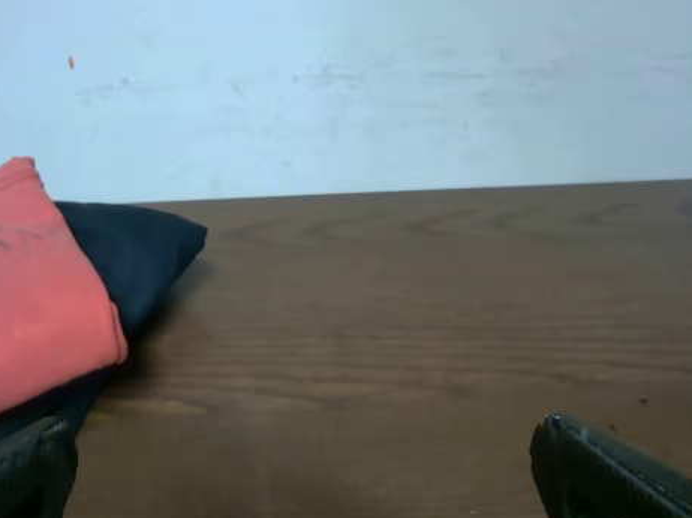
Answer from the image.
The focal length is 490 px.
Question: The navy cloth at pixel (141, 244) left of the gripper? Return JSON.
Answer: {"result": true}

